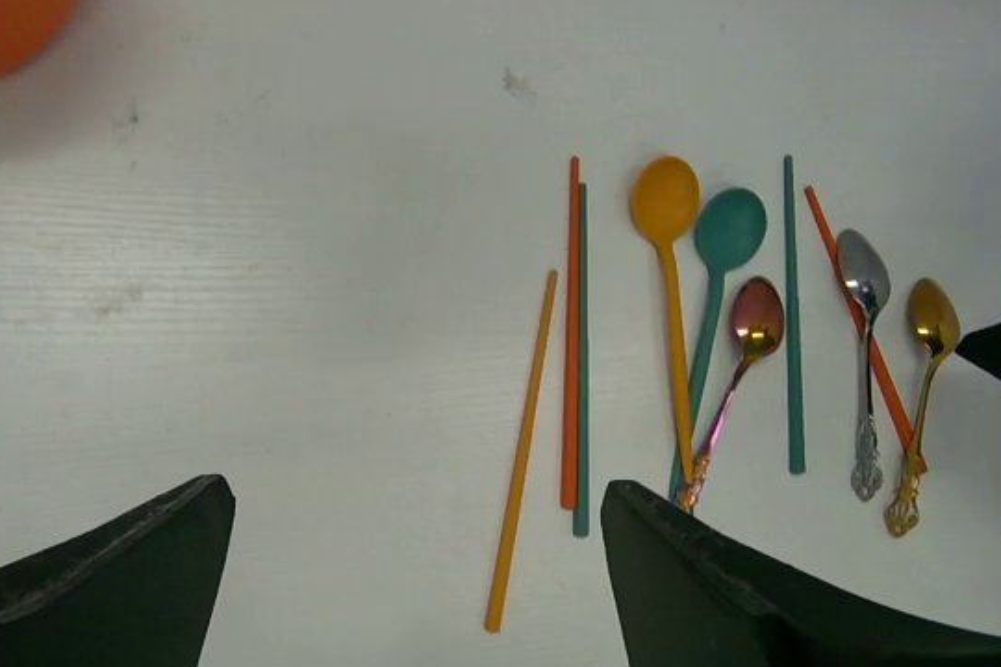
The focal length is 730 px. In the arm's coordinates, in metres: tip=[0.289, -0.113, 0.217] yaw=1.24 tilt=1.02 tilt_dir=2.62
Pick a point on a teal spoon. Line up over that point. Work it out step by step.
Teal spoon: at (733, 223)
Going straight down, the gripper lands at: (306, 487)
Error right in the image ≈ 0.224 m
Error up in the image ≈ 0.146 m
Image right, in the arm's axes = (cos(yaw), sin(yaw)) = (cos(1.24), sin(1.24)) = (0.325, 0.946)
Image up, in the arm's axes = (-sin(yaw), cos(yaw)) = (-0.946, 0.325)
Move = error right × image right + error up × image up = 0.224 × (0.325, 0.946) + 0.146 × (-0.946, 0.325) = (-0.065, 0.259) m
Target = tip + move = (0.289, -0.113) + (-0.065, 0.259) = (0.224, 0.146) m
Distance to move = √((-0.065)² + 0.259²) = 0.267 m
Lined up before the move (within 0.02 m)? 0.267 ≥ 0.02, so no
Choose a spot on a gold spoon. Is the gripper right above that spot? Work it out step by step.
Gold spoon: at (935, 323)
Going straight down, the gripper lands at: (306, 487)
Error right in the image ≈ 0.368 m
Error up in the image ≈ 0.101 m
Image right, in the arm's axes = (cos(yaw), sin(yaw)) = (cos(1.24), sin(1.24)) = (0.325, 0.946)
Image up, in the arm's axes = (-sin(yaw), cos(yaw)) = (-0.946, 0.325)
Move = error right × image right + error up × image up = 0.368 × (0.325, 0.946) + 0.101 × (-0.946, 0.325) = (0.024, 0.381) m
Target = tip + move = (0.289, -0.113) + (0.024, 0.381) = (0.313, 0.268) m
Distance to move = √(0.024² + 0.381²) = 0.382 m
Lined up (within 0.02 m)? 0.382 ≥ 0.02, so no
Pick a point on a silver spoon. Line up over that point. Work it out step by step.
Silver spoon: at (864, 273)
Going straight down, the gripper lands at: (306, 487)
Error right in the image ≈ 0.318 m
Error up in the image ≈ 0.127 m
Image right, in the arm's axes = (cos(yaw), sin(yaw)) = (cos(1.24), sin(1.24)) = (0.325, 0.946)
Image up, in the arm's axes = (-sin(yaw), cos(yaw)) = (-0.946, 0.325)
Move = error right × image right + error up × image up = 0.318 × (0.325, 0.946) + 0.127 × (-0.946, 0.325) = (-0.017, 0.342) m
Target = tip + move = (0.289, -0.113) + (-0.017, 0.342) = (0.272, 0.229) m
Distance to move = √((-0.017)² + 0.342²) = 0.342 m
Lined up before the move (within 0.02 m)? 0.342 ≥ 0.02, so no
